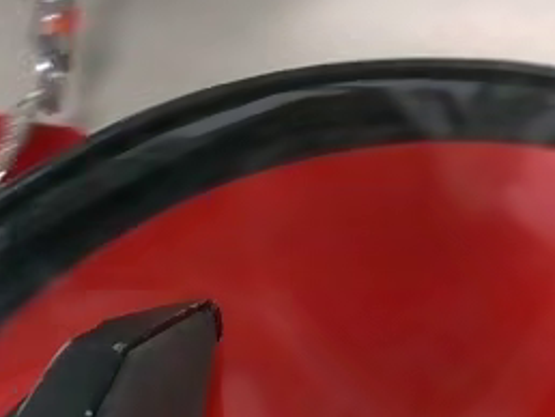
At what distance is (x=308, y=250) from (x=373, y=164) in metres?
0.02

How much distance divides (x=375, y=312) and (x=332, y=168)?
2.4cm

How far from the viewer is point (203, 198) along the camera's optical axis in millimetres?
124

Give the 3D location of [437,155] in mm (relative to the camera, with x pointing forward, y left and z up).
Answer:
(122, -23, 8)

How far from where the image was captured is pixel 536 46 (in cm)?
15.7

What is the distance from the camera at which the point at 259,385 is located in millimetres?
106

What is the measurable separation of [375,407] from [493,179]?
3.8 centimetres

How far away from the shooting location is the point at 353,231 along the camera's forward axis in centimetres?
11.7

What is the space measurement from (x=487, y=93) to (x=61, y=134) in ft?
0.23

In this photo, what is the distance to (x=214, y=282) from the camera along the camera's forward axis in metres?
0.12

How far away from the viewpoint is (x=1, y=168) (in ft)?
0.49

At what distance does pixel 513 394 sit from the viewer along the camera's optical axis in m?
0.10

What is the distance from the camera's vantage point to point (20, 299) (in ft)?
0.39

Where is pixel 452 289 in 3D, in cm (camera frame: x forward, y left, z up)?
(11.0, -2.3, -1.1)

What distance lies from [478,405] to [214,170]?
51 mm

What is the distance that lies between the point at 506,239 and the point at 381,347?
23mm

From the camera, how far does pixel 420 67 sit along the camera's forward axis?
132 mm

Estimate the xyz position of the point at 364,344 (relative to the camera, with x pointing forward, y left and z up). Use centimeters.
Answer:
(10.7, -1.1, -1.7)
